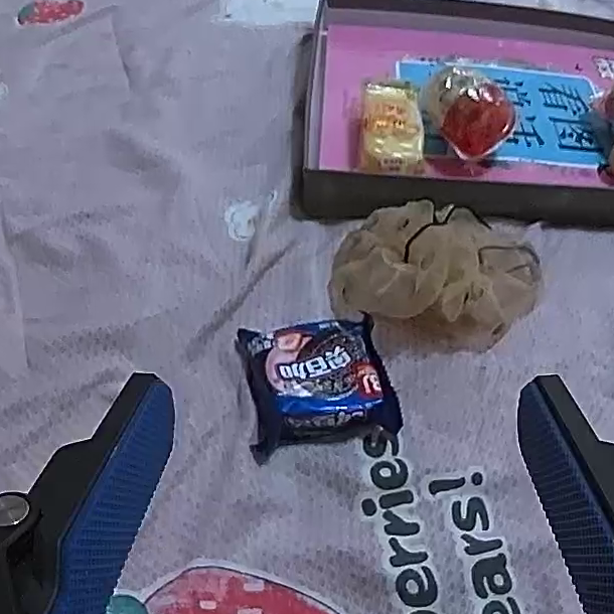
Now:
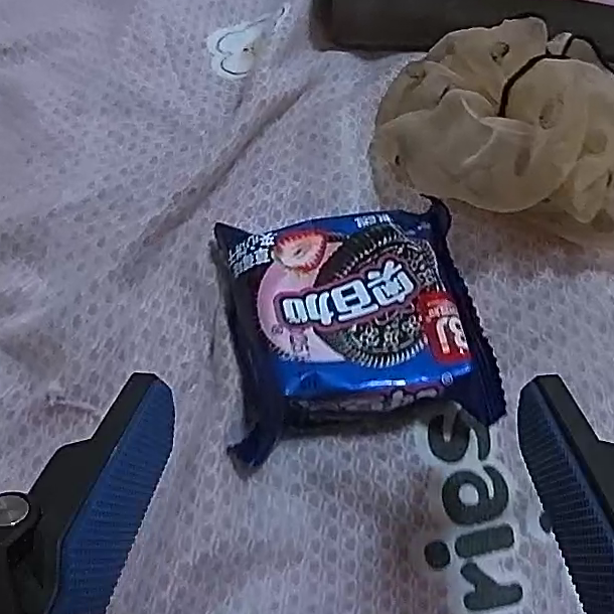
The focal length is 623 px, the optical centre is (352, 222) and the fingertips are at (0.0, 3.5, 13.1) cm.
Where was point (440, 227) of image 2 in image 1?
[367, 328]
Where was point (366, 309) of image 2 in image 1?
[325, 371]
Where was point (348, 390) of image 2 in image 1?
[314, 411]
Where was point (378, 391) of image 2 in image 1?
[331, 412]
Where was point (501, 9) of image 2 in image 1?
[409, 192]
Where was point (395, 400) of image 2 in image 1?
[340, 417]
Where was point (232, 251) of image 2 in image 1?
[249, 343]
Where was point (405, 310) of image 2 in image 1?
[346, 371]
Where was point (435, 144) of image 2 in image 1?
[365, 280]
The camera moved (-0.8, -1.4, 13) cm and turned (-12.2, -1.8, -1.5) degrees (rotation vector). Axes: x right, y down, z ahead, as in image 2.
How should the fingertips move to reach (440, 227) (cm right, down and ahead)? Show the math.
In image 1: (367, 328)
Lens distortion: small
With the camera's turn undone = (367, 328) rotated by (12.2, 1.8, 1.5) degrees = (385, 195)
Shift in x = 385 − 440 = -55 px
Pixels from centre = 385 − 352 = 33 px
Depth = (focal length × move right − pixels from centre × move ahead) / shift = (623 × (-0.8) − 33 × 13) / (-55) = (-498.4 − 429) / (-55) = -927.4 / (-55) = 16.9 cm
Right of the camera = (x − centre x) × depth / focal length = (440 − 352) × 16.9 / 623 = 2.4 cm
Down from the camera = (y − centre y) × depth / focal length = (227 − 222) × 16.9 / 623 = 0.1 cm
From the fingertips = (right, down, depth) − fingertips = (2.4, 0.1, 16.9) − (0.0, 3.5, 13.1) = (2.4, -3.4, 3.8) cm
Would the fingertips close on that exact spot? no
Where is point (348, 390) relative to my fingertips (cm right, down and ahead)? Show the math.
In image 1: (314, 411)
Lens distortion: small
With the camera's turn undone = (314, 411) rotated by (12.2, 1.8, 1.5) degrees = (332, 272)
Shift in y = 272 − 390 = -118 px
Pixels from centre = 272 − 222 = 50 px
Depth = (focal length × move down − pixels from centre × move ahead) / shift = (623 × (-1.4) − 50 × 13) / (-118) = (-872.2 − 650) / (-118) = -1522.2 / (-118) = 12.9 cm
Right of the camera = (x − centre x) × depth / focal length = (348 − 352) × 12.9 / 623 = -0.1 cm
Down from the camera = (y − centre y) × depth / focal length = (390 − 222) × 12.9 / 623 = 3.5 cm
From the fingertips = (right, down, depth) − fingertips = (-0.1, 3.5, 12.9) − (0.0, 3.5, 13.1) = (-0.1, 0.0, -0.2) cm
Would the fingertips close on that exact spot? yes
